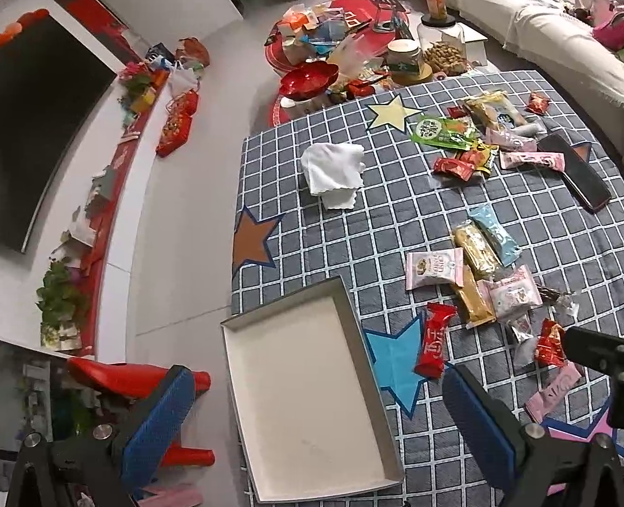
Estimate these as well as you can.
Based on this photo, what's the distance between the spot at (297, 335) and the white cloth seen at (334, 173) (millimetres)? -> About 256 millimetres, straight-line.
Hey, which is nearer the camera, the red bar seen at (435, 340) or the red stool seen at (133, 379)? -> The red bar is nearer the lens.
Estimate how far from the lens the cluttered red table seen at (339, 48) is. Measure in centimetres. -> Approximately 68.5 centimetres.
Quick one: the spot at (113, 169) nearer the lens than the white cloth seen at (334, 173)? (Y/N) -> N
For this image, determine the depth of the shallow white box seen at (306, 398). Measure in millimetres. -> Close to 363 millimetres.
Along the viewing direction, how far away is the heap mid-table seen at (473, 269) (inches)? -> 13.5 inches or so.
